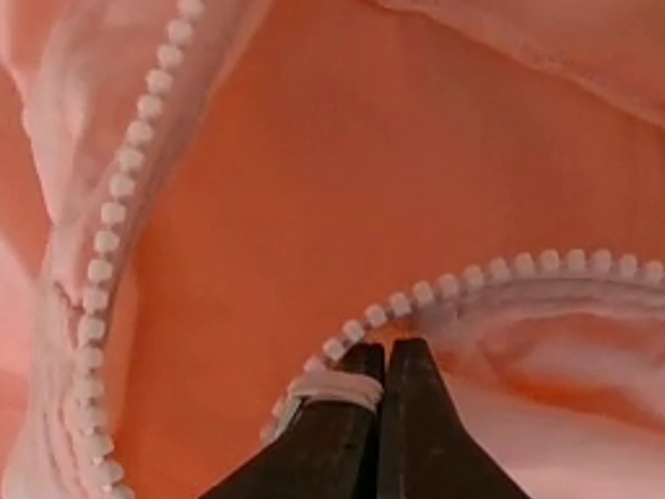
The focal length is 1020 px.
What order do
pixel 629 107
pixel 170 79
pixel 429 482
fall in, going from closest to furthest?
pixel 429 482 < pixel 170 79 < pixel 629 107

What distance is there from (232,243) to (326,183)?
0.024 meters

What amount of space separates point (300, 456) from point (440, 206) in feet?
0.411

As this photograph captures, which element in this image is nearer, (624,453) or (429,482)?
(429,482)

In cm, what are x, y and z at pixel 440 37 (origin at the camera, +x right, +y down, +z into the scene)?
(2.3, -4.6, 21.8)

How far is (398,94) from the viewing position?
0.716ft

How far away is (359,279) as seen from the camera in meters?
0.218

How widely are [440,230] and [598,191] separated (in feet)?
0.116

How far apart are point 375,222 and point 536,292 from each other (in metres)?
0.071

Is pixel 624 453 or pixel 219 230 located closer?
pixel 624 453

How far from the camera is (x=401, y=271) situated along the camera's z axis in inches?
8.51

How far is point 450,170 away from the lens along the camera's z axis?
8.56 inches

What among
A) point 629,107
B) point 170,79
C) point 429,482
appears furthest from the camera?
point 629,107

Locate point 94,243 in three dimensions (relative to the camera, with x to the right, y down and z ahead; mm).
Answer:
(-41, -1, 182)

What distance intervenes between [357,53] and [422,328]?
8.6cm

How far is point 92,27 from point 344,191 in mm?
60

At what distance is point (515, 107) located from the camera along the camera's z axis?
0.713 ft

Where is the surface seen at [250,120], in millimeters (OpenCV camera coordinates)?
(-17, -27, 220)

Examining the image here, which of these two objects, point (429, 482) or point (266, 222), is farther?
point (266, 222)

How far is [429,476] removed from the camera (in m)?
0.091

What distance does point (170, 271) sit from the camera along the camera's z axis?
0.220 m

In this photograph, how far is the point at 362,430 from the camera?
10.5cm

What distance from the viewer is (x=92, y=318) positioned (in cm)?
17.7
